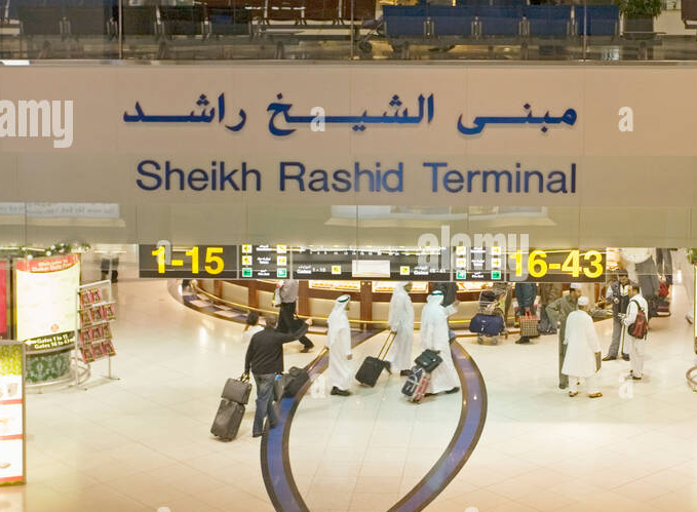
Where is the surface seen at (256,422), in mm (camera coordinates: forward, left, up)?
(14773, 916, -1655)

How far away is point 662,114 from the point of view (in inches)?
492

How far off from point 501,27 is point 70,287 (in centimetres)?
610

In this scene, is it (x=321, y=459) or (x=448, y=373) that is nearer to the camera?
(x=321, y=459)

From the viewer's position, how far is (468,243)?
13.6m

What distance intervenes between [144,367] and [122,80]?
548 centimetres

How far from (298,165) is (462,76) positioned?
175 cm

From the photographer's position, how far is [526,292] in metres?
19.5

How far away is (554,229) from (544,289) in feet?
22.6

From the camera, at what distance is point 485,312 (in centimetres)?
1987

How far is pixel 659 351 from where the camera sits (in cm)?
1829

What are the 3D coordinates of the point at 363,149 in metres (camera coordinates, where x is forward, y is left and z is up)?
(12.97, -0.14, 0.93)

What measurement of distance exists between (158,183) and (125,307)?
8.60 m

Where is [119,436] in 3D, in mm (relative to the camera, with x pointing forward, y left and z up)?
(14772, 2252, -1786)

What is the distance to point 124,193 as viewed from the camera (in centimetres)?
1386

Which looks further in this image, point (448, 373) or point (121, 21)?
point (448, 373)

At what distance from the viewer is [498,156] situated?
43.2 feet

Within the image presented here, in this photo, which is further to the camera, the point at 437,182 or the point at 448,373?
the point at 448,373

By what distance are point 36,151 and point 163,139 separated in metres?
1.15

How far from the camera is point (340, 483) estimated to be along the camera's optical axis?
13192 mm

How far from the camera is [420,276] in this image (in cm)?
1391
